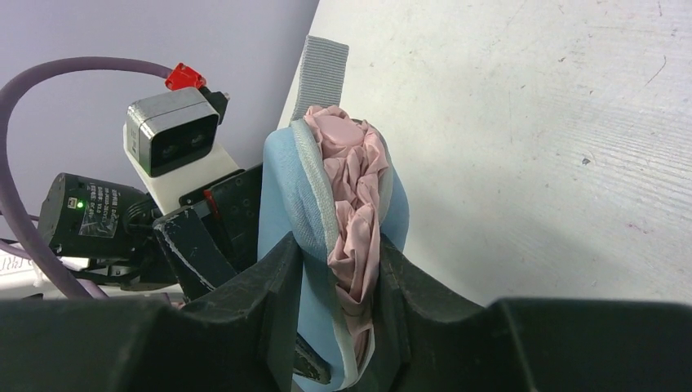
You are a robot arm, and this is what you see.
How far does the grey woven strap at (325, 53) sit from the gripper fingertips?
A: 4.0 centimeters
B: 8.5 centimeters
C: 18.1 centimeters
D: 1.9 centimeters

B

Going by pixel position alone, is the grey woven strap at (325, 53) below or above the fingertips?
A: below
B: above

B

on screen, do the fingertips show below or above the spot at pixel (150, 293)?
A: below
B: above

B

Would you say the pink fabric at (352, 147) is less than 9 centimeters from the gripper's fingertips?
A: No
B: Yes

B

